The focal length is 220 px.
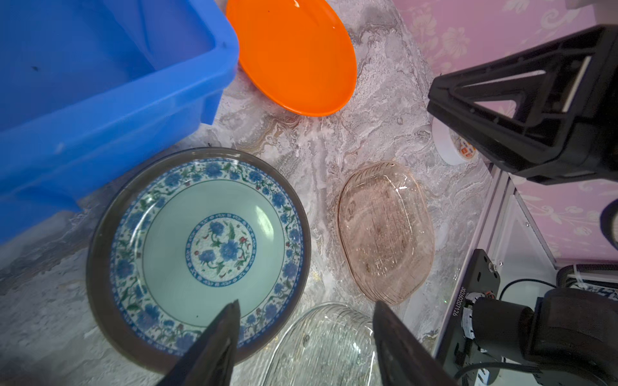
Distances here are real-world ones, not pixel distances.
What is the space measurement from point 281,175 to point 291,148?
0.141ft

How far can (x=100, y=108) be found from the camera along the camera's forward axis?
3.08 inches

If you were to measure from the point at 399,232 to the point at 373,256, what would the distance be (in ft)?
0.177

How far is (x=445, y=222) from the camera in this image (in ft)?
1.087

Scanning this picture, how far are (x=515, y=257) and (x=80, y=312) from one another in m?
0.612

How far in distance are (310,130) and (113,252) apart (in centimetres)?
19.2

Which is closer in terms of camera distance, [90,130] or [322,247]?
[90,130]

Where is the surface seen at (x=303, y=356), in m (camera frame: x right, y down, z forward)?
(-0.003, 0.142, 0.197)

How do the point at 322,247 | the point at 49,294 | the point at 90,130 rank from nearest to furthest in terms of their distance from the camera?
the point at 90,130 < the point at 49,294 < the point at 322,247

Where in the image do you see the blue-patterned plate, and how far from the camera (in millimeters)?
(207, 243), 172 millimeters

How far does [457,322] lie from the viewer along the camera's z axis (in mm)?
293

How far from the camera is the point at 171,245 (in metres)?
0.162

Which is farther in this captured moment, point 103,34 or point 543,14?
point 543,14

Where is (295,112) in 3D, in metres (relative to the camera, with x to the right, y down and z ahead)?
(-0.011, -0.071, 0.214)

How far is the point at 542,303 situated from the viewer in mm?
246

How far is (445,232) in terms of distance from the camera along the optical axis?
32.7 centimetres

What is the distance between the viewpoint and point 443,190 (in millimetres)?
341

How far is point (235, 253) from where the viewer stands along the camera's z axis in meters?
0.181

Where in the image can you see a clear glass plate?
(327, 344)
